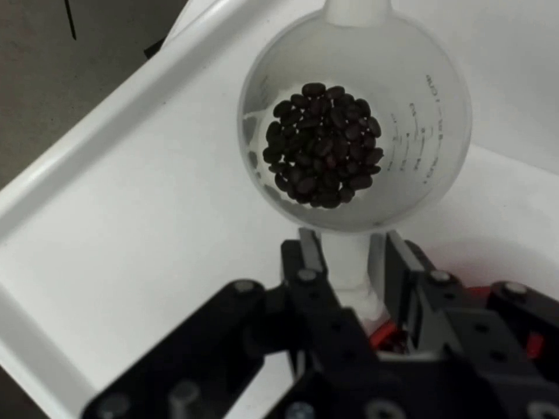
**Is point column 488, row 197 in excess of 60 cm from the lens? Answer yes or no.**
no

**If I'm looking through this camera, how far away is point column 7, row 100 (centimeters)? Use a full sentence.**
The distance between the lens and point column 7, row 100 is 109.9 cm.

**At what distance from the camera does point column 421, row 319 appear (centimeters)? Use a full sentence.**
From the viewpoint of this photo, point column 421, row 319 is 13.0 cm away.

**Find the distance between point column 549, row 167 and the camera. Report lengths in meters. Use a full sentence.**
From the lens, point column 549, row 167 is about 0.284 m away.

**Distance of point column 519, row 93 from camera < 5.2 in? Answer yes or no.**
no

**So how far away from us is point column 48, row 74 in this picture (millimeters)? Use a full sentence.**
Looking through the camera, point column 48, row 74 is about 1091 mm away.

